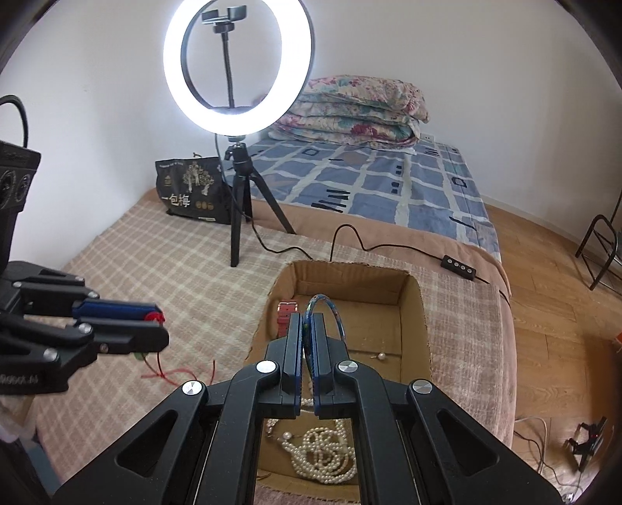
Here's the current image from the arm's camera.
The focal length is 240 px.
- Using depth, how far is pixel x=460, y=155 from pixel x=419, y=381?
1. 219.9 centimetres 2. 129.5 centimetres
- 2.
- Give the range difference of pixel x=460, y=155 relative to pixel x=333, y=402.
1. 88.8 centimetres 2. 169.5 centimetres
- 1.
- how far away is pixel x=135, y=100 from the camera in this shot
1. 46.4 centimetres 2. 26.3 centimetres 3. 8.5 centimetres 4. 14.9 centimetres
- 1.
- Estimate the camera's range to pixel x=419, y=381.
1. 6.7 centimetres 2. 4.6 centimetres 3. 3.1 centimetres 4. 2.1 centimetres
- 1.
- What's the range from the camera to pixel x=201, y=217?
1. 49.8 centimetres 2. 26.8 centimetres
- 1.
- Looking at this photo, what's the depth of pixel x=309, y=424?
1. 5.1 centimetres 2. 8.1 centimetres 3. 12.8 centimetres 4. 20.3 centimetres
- 4.
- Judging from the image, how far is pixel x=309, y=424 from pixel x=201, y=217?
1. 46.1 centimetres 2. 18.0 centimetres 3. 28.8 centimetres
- 1.
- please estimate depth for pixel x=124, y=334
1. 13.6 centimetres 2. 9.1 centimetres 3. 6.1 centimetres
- 2.
